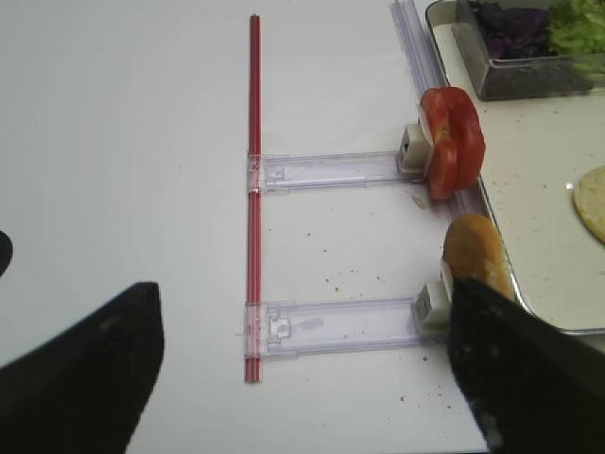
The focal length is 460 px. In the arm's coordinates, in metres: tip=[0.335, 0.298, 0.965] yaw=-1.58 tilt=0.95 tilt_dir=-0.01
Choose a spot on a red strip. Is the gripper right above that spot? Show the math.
Red strip: pixel (252, 363)
Going straight down, the gripper lands at: (300, 429)
Gap right in the image ≈ -0.032 m
Gap up in the image ≈ 0.040 m
Image right, in the arm's axes = (cos(yaw), sin(yaw)) = (cos(-1.58), sin(-1.58)) = (-0.009, -1.000)
Image up, in the arm's axes = (-sin(yaw), cos(yaw)) = (1.000, -0.009)
Move = gap right × image right + gap up × image up = -0.032 × (-0.009, -1.000) + 0.040 × (1.000, -0.009) = (0.040, 0.032) m
Target = tip + move = (0.335, 0.298) + (0.040, 0.032) = (0.375, 0.330) m
Distance to move = √(0.040² + 0.032²) = 0.051 m
Lined up (within 0.02 m)? 0.051 ≥ 0.02, so no
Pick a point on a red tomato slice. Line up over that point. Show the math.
Red tomato slice: pixel (441, 174)
Going straight down, the gripper lands at: (300, 429)
Gap right in the image ≈ 0.105 m
Gap up in the image ≈ 0.164 m
Image right, in the arm's axes = (cos(yaw), sin(yaw)) = (cos(-1.58), sin(-1.58)) = (-0.009, -1.000)
Image up, in the arm's axes = (-sin(yaw), cos(yaw)) = (1.000, -0.009)
Move = gap right × image right + gap up × image up = 0.105 × (-0.009, -1.000) + 0.164 × (1.000, -0.009) = (0.163, -0.106) m
Target = tip + move = (0.335, 0.298) + (0.163, -0.106) = (0.498, 0.192) m
Distance to move = √(0.163² + (-0.106)²) = 0.194 m
Lined up to begin with (within 0.02 m)? 0.194 ≥ 0.02, so no
